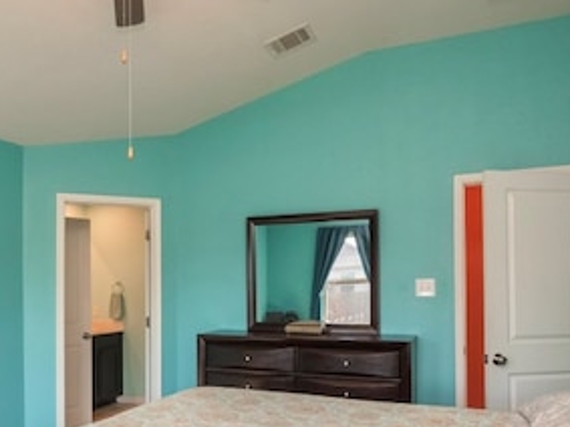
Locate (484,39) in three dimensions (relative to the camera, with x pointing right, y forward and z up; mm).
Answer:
(1201, 3689, 1040)

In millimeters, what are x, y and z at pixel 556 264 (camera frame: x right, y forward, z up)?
(1501, 3183, -327)

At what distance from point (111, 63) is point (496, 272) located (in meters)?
2.48

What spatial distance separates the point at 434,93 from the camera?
12.3 ft

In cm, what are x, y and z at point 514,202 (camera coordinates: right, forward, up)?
(126, 320, 2)

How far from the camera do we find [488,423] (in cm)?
192

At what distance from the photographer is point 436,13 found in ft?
11.1

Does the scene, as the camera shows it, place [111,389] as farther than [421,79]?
Yes

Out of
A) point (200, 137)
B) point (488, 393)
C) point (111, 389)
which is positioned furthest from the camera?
point (111, 389)

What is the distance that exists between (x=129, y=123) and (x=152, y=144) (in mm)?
376

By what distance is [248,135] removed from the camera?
417 centimetres

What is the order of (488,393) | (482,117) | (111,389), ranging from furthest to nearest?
(111,389), (482,117), (488,393)

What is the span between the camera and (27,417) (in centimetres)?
355

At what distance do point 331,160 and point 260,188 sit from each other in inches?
22.2

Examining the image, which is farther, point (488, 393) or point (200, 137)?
point (200, 137)

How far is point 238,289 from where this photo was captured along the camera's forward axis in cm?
400

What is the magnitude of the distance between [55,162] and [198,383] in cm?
196

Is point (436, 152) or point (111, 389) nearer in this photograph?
point (436, 152)

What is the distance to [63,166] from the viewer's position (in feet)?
12.6

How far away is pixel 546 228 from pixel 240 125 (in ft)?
7.26

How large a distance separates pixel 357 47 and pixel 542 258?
1772 millimetres

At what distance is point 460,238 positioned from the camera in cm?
354

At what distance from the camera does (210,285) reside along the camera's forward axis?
13.4ft
